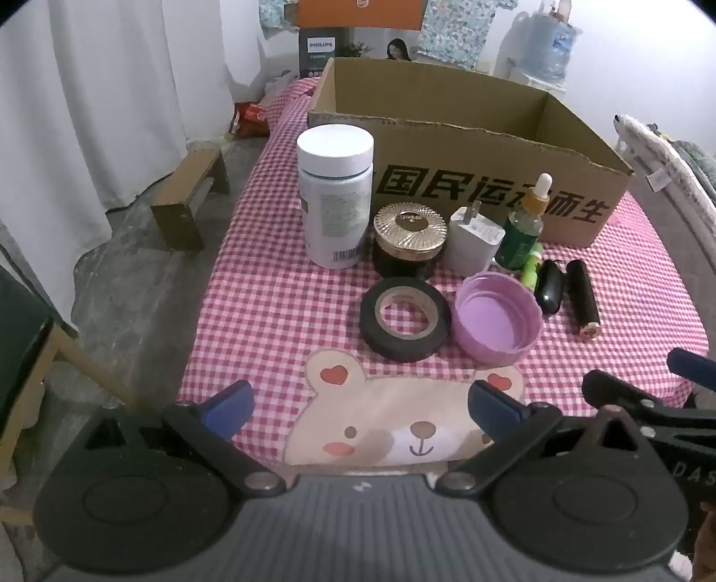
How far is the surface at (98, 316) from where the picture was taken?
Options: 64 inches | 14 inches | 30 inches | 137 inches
30 inches
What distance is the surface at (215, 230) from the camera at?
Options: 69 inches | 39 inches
39 inches
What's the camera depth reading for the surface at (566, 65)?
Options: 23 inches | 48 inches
48 inches
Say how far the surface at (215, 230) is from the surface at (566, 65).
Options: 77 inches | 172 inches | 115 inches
77 inches
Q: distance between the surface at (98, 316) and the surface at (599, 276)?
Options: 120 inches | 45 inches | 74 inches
45 inches
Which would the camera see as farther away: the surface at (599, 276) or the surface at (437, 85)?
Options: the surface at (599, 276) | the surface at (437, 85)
the surface at (437, 85)
